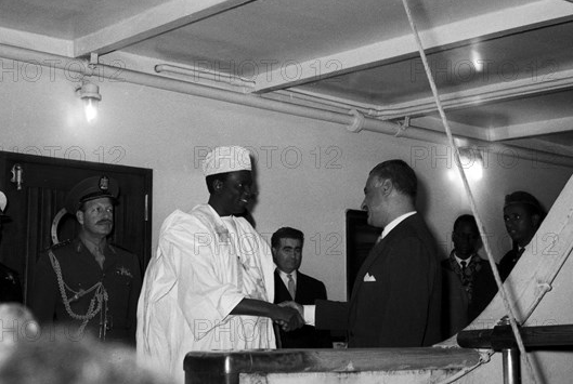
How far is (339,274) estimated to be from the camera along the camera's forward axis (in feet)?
28.8

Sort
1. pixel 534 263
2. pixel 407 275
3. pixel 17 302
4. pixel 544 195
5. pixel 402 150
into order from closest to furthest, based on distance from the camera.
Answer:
pixel 534 263 < pixel 407 275 < pixel 17 302 < pixel 402 150 < pixel 544 195

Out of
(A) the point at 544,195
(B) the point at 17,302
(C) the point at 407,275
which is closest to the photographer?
(C) the point at 407,275

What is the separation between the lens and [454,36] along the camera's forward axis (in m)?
6.55

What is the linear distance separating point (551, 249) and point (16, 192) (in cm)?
469

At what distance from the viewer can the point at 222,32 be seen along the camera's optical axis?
21.8 feet

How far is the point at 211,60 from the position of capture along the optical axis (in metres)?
7.36

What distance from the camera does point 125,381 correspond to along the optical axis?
35.6 inches

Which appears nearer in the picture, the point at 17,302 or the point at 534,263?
the point at 534,263

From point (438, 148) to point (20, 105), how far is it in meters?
5.50

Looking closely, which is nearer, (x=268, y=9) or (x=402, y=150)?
(x=268, y=9)

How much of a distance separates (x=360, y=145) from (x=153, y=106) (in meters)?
2.84

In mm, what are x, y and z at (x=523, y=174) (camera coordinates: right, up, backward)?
(3328, 243, -11948)

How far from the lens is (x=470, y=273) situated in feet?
26.8

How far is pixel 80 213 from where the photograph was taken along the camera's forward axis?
18.8 feet

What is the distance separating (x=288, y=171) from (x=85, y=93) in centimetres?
252

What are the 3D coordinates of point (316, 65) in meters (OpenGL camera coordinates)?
(0.26, 1.10, -7.41)

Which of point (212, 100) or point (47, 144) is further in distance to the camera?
point (212, 100)

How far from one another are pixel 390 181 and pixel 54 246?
2.78 meters

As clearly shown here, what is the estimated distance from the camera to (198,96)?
758cm

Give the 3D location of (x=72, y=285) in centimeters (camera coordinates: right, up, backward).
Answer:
(-133, -58, -531)

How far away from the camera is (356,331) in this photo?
3135mm

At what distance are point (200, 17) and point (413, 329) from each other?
3.42m
